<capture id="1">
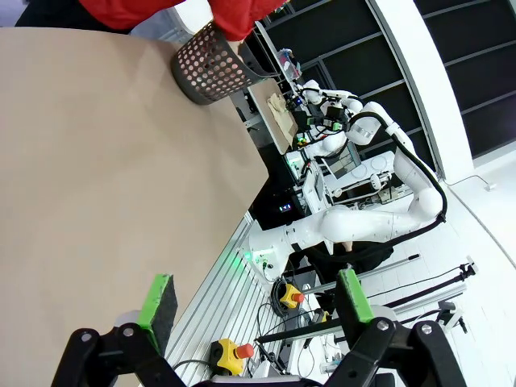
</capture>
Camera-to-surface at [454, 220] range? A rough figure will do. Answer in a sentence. The camera is separated from the surface at [454, 220] by 3.3 m.
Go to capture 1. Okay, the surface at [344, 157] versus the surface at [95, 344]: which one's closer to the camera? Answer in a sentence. Looking at the surface at [344, 157] and the surface at [95, 344], the camera sits closer to the surface at [95, 344].
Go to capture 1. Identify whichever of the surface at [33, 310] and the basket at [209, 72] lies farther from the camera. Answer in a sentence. As for the surface at [33, 310] and the basket at [209, 72], the farther away is the basket at [209, 72].
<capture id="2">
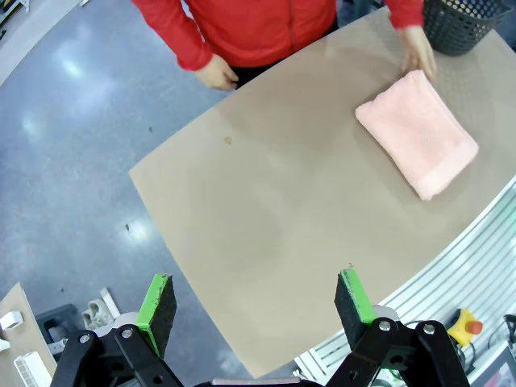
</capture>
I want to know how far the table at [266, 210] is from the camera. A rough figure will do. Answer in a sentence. The distance between the lens and the table at [266, 210] is 0.6 m.
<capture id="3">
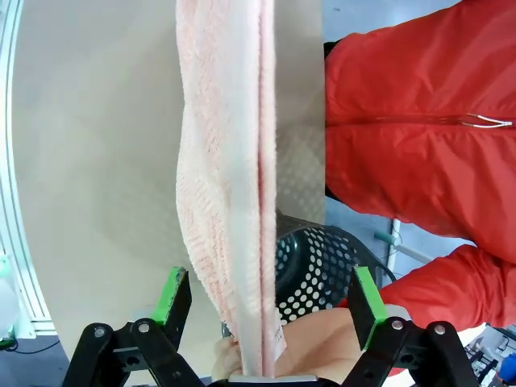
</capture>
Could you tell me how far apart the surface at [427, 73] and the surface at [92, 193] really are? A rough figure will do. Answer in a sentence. The direct distance between the surface at [427, 73] and the surface at [92, 193] works out to 0.6 m.
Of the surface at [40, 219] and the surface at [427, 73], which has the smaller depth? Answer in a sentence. From the camera's viewpoint, the closer of the surface at [40, 219] and the surface at [427, 73] is the surface at [427, 73].
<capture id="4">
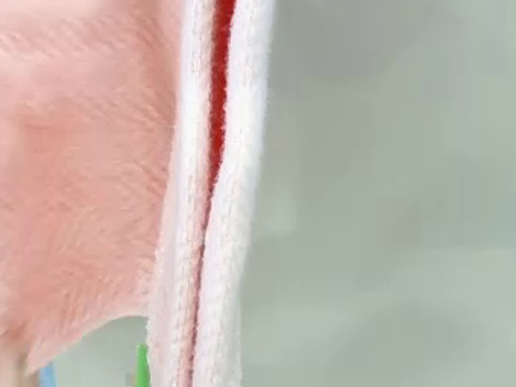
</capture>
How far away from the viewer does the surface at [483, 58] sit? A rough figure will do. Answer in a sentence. The surface at [483, 58] is at a depth of 0.5 m.
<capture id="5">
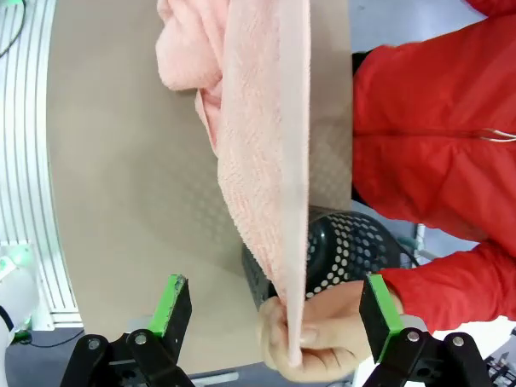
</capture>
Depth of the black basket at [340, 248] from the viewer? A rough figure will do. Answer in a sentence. The camera sees the black basket at [340, 248] at a depth of 0.6 m.
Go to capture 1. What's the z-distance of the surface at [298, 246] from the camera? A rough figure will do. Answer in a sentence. In camera coordinates, the surface at [298, 246] has a depth of 1.1 m.
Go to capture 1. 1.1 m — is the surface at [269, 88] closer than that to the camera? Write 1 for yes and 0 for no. 0
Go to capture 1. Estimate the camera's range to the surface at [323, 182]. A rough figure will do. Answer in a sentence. Looking through the camera, the surface at [323, 182] is about 2.8 m away.
